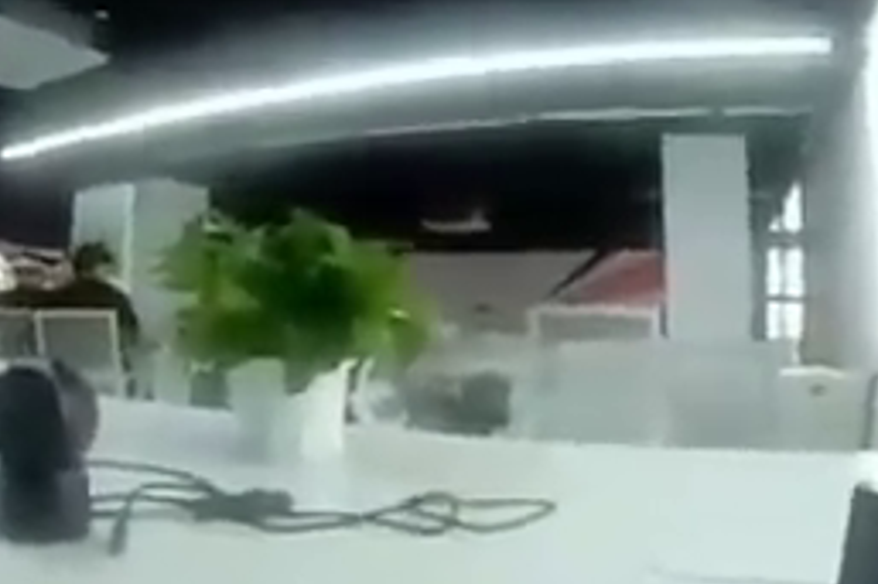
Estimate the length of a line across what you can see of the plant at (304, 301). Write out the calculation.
Physical size ≈ 29.2 cm
Edge pixels: (187, 306), (419, 297)
Size in the image = √((419 − 187)² + (306 − 297)²) = 232 px
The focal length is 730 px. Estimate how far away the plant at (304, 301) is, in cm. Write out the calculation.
Distance = focal length × physical size / size in the image = 730 × 29.2 / 232 = 91.9 cm
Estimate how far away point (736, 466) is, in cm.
89.0
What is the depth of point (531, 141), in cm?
514.1
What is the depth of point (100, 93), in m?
4.704
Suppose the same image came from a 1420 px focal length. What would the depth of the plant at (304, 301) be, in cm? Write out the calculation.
Distance = focal length × physical size / size in the image = 1420 × 29.2 / 232 = 178.7 cm
